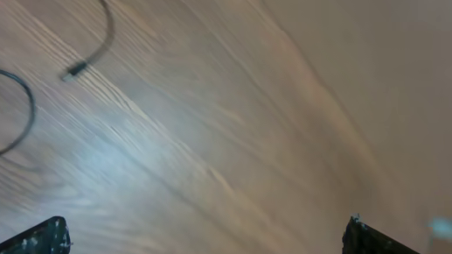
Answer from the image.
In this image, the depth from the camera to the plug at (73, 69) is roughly 42.1 centimetres.
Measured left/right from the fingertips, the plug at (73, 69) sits 20.2 centimetres left.
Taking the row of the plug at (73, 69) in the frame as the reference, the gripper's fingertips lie below it.
